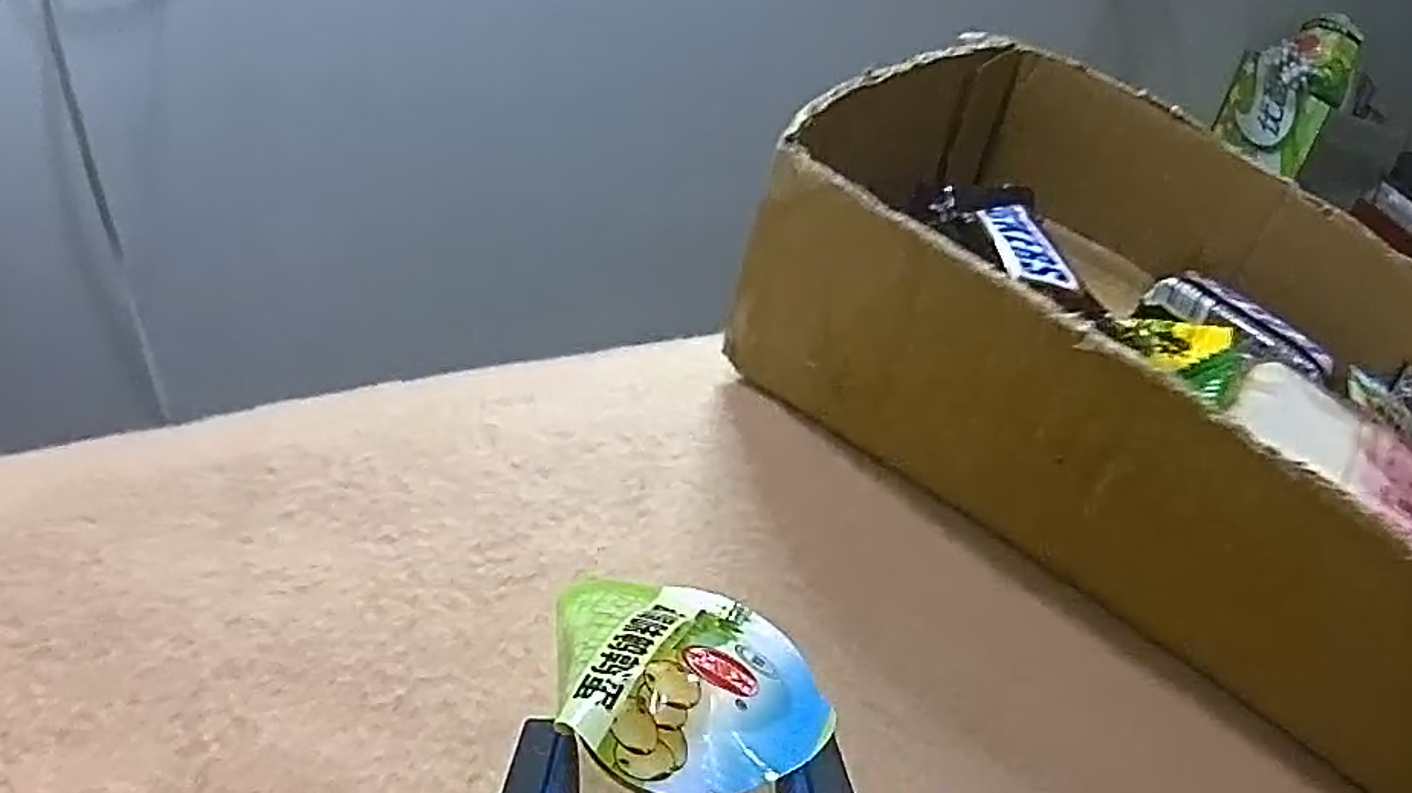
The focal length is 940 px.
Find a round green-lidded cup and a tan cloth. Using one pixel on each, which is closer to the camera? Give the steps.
Round green-lidded cup: pixel (693, 691), depth ≈ 11.0 cm
Tan cloth: pixel (86, 683), depth ≈ 14.1 cm
Comparison: 11.0 < 14.1
Closer to the camera: round green-lidded cup
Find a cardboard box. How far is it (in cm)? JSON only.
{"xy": [1156, 485], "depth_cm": 16.0}
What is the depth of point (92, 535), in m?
0.161
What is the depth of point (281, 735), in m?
0.144
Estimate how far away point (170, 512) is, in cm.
16.8
